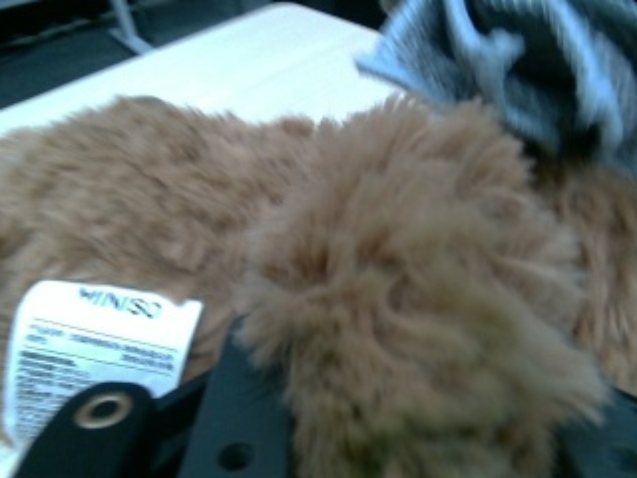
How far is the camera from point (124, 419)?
6.3cm

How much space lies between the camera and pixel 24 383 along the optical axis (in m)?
0.100

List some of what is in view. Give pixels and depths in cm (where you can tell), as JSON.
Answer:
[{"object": "white label", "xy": [92, 349], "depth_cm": 10.0}, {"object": "grey knit", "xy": [596, 68]}]

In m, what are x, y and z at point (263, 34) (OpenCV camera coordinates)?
(-0.056, -0.210, 0.445)

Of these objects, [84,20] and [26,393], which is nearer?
[26,393]

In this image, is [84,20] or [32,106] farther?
[84,20]

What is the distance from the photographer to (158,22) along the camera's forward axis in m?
2.041

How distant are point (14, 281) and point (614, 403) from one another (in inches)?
4.88

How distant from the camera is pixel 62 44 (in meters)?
1.916

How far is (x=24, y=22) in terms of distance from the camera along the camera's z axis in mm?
1915

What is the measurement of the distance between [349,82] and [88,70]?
1.754m

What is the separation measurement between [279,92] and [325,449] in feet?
1.131

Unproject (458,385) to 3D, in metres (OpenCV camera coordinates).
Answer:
(0.020, 0.020, 0.060)

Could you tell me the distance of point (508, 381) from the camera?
0.197ft

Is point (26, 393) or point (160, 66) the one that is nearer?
point (26, 393)

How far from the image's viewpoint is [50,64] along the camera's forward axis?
179.4 cm

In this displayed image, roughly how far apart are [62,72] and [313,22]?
168.3 centimetres

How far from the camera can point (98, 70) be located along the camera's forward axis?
1747 millimetres
